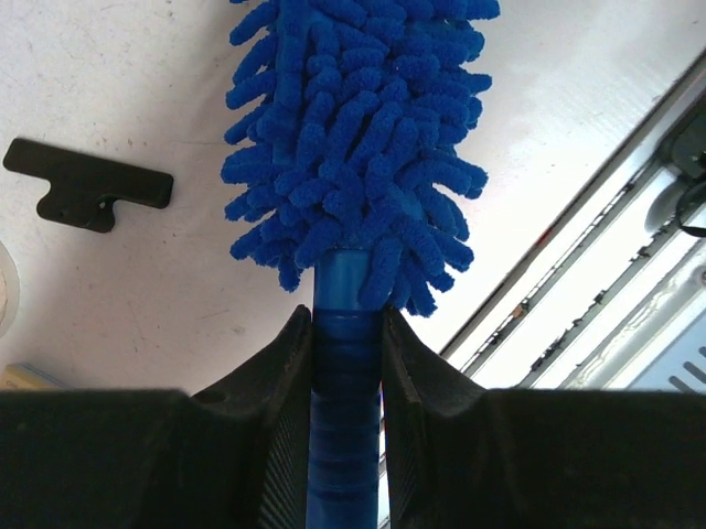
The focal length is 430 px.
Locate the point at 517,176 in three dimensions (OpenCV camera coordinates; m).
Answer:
(0.089, -0.047, 0.234)

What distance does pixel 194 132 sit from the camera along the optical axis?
0.816ft

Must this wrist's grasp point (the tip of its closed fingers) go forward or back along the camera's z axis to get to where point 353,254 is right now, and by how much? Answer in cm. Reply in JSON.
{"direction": "back", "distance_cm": 2.2}

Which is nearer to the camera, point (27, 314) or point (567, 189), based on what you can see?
point (567, 189)

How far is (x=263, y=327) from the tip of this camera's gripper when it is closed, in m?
0.13

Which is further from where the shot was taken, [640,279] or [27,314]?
[27,314]

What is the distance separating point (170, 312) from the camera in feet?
0.88

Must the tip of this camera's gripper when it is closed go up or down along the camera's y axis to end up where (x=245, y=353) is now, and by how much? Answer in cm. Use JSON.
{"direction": "down", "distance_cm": 3.7}

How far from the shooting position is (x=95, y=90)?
0.25 meters

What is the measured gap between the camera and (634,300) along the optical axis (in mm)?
238

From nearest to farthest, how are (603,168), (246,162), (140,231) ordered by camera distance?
(246,162) < (603,168) < (140,231)

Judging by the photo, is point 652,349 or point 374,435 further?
point 652,349

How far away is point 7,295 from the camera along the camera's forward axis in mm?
269

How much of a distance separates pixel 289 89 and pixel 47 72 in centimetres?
22.0

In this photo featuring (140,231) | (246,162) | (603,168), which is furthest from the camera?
(140,231)

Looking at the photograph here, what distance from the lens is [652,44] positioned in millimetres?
218

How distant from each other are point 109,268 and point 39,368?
88 millimetres

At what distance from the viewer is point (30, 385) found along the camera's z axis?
0.877 feet

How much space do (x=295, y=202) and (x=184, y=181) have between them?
0.16 meters

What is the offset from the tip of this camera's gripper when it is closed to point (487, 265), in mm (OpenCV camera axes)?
(77, -17, 94)

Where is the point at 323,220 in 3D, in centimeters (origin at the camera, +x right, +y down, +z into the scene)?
(-0.8, -1.2, 12.2)

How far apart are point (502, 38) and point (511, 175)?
7.1cm

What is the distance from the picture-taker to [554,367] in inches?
9.78

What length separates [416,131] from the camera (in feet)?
0.38

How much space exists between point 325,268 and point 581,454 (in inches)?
4.02

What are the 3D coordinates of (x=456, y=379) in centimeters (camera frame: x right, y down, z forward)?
(2.0, 2.3, 8.6)

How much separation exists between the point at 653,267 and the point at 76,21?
1.156 feet
